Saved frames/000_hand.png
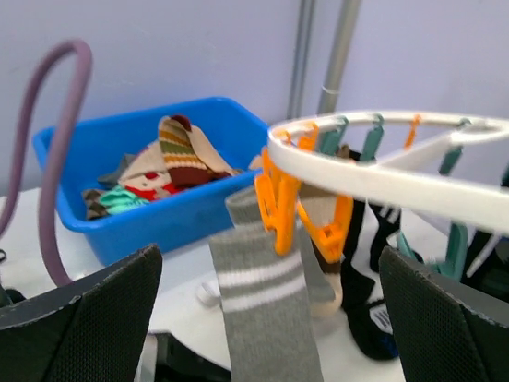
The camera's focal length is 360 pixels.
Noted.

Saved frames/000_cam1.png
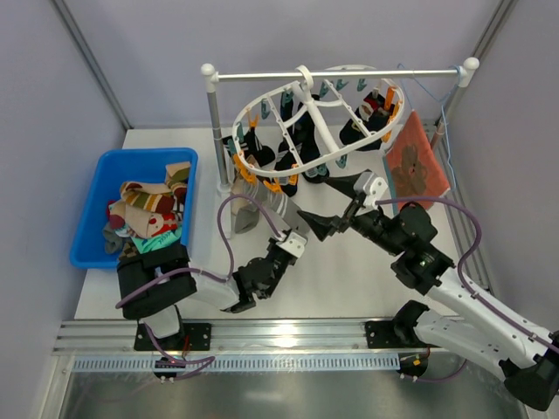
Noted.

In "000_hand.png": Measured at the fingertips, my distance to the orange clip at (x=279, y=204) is 4.1 in.
